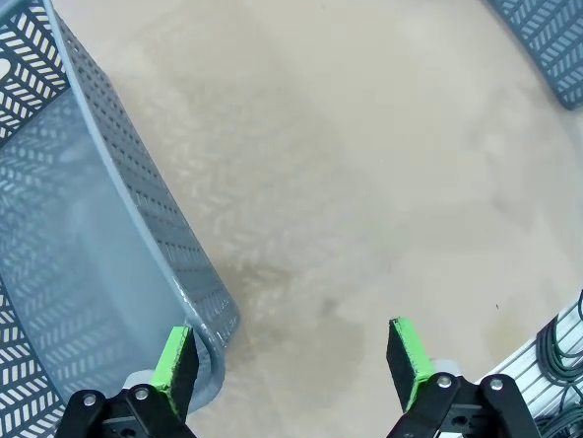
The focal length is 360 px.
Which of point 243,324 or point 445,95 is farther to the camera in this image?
point 445,95

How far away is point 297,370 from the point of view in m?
0.267

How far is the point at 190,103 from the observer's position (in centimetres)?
29.2

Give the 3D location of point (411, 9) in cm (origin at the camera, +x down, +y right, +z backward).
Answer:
(-21.1, 12.2, -30.3)

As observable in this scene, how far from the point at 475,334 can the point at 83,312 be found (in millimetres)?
342

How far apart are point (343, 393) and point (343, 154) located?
0.195 m

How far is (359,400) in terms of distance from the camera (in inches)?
10.37

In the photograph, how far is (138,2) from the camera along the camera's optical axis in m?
0.307

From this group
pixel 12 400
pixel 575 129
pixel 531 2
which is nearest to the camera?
pixel 12 400

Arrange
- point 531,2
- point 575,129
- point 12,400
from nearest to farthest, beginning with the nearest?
point 12,400 < point 531,2 < point 575,129

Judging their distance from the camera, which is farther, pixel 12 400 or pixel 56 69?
pixel 56 69

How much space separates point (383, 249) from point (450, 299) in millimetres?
74

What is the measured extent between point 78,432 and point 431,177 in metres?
0.291

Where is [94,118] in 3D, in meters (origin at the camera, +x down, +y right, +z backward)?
(-0.052, -0.103, -0.161)

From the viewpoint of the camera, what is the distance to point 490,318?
0.270 metres

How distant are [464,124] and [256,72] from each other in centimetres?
19.2

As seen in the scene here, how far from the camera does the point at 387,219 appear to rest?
0.280m

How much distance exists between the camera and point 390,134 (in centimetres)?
28.8

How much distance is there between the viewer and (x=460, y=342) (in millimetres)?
268

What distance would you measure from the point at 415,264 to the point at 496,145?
138 mm

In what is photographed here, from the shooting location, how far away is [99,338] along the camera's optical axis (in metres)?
0.265

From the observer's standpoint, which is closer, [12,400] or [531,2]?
[12,400]

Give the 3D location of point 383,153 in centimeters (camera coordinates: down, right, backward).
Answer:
(-5.4, 7.7, -28.6)
